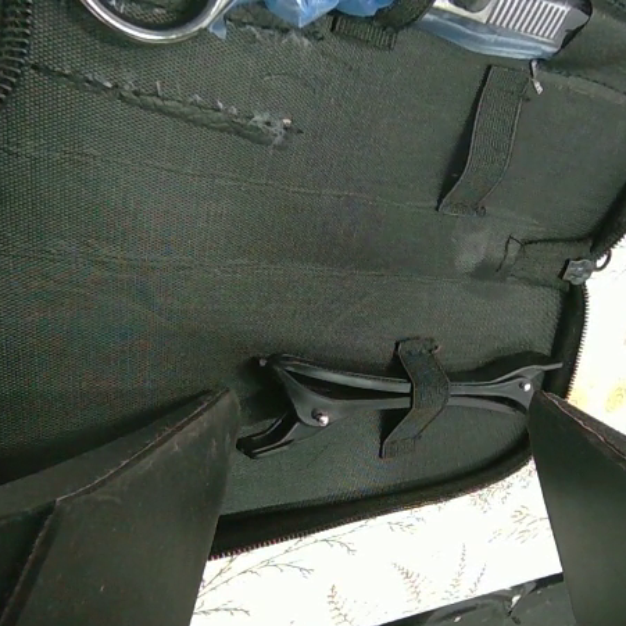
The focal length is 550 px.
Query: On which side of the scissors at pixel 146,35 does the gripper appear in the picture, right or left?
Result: right
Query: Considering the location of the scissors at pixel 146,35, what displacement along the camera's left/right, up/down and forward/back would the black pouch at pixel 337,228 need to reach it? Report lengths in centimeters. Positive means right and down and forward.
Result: -3.5, -3.1, -4.5
